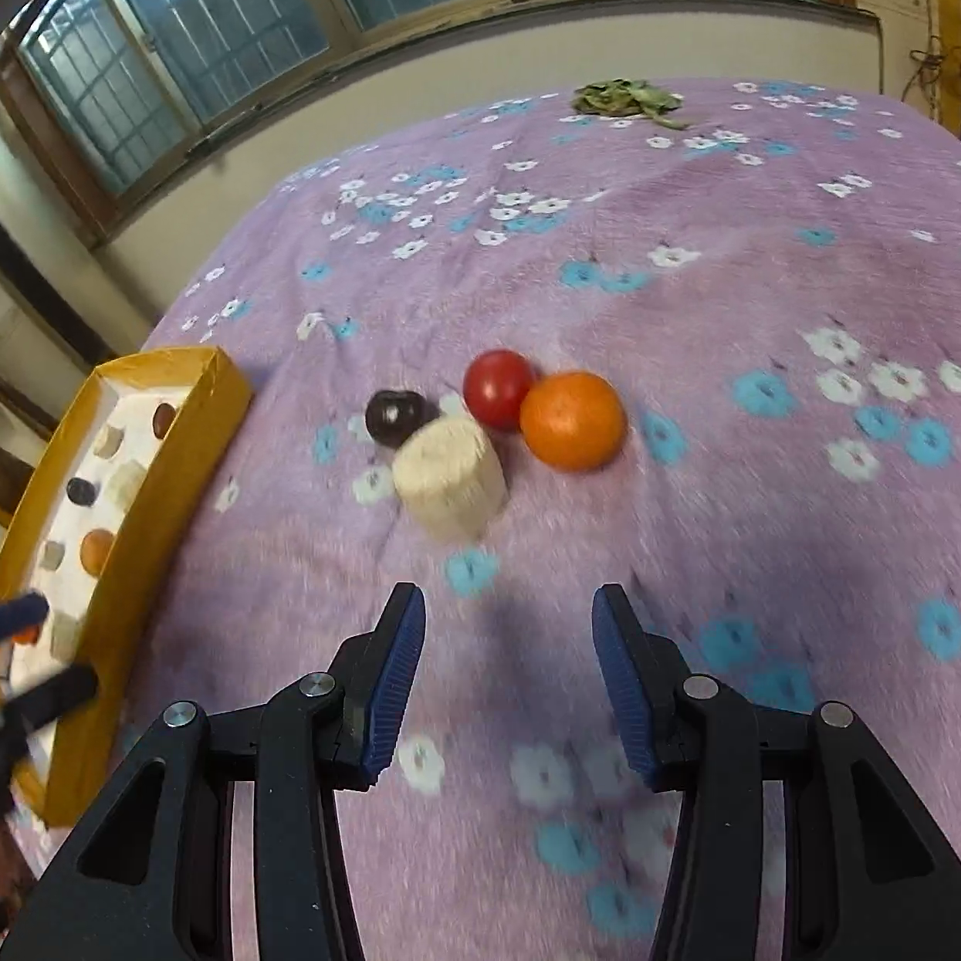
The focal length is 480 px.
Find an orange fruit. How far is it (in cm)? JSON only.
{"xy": [573, 419], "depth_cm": 15.0}
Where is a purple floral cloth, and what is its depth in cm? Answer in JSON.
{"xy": [855, 499], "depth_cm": 13.1}
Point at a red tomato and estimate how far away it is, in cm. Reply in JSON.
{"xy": [499, 377], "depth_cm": 17.2}
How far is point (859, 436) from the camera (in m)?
0.141
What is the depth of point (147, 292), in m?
1.480
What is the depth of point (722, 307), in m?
0.189
